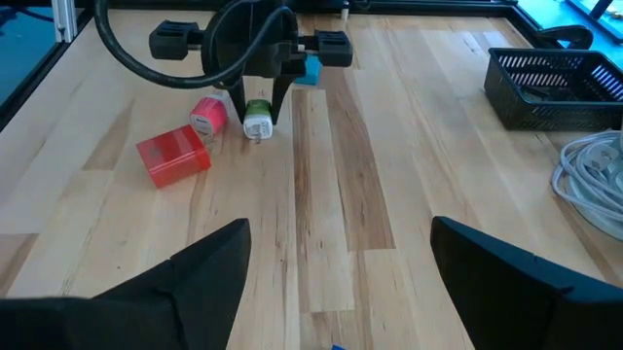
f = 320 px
The green-white block: how wide?
Answer: 30 millimeters
Okay, the green-white block versus the black tray: which one's closer to the camera?
Answer: the green-white block
